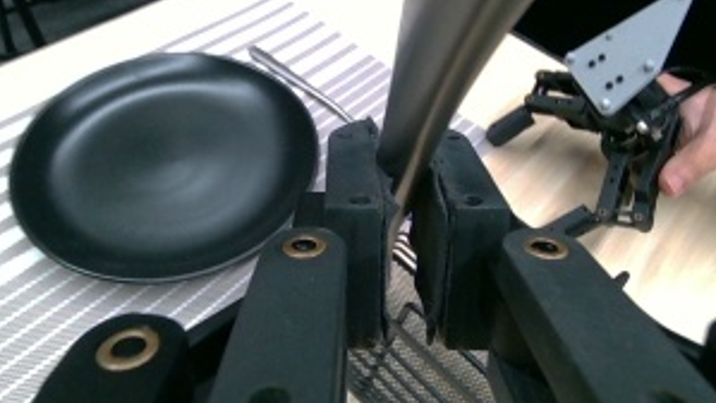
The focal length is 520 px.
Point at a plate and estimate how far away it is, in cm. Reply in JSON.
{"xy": [164, 164], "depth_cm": 38.2}
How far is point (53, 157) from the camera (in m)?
0.368
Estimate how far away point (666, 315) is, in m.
0.355
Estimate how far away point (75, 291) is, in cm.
32.1
